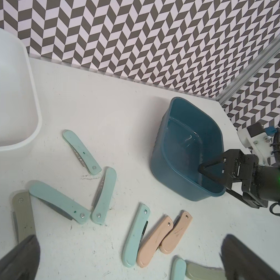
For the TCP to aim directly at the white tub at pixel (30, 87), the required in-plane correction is 15.2 centimeters to the left and 1.7 centimeters up.
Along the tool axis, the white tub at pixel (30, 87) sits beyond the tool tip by 24.2 centimeters.
